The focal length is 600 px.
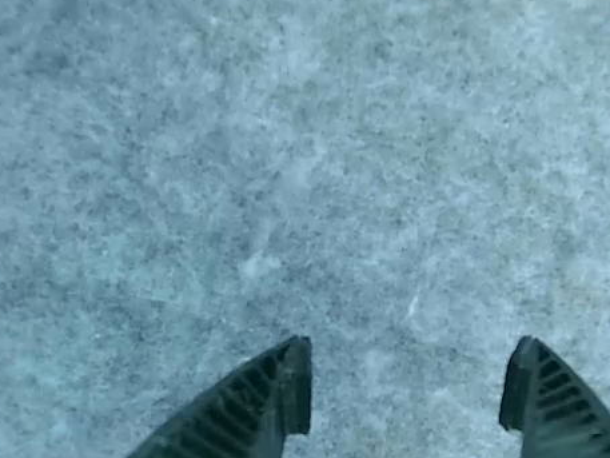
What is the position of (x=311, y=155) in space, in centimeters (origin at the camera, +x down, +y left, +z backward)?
(-1.7, -0.2, -14.0)

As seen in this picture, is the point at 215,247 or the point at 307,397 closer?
the point at 307,397

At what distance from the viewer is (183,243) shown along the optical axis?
141mm

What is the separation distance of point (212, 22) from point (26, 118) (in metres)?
0.049

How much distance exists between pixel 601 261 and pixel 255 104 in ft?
0.284

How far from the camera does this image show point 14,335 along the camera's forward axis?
0.467ft

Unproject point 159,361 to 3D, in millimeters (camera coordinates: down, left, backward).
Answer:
(30, 33, -138)

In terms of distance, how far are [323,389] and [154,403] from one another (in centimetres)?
3.8

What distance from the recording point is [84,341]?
141 millimetres

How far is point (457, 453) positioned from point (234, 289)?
62 millimetres

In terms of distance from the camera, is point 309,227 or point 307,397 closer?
point 307,397

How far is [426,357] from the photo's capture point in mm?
133

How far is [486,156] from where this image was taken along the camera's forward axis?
13.5cm

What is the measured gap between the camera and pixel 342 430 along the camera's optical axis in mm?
133

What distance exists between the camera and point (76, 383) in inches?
5.49

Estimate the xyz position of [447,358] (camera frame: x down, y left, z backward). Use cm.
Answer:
(2.9, -3.2, -13.2)

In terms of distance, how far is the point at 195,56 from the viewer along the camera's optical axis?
145 millimetres

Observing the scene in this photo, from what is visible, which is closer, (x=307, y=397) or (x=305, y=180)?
(x=307, y=397)

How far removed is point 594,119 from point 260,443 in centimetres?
10.2

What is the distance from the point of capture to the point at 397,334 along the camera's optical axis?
0.439 feet
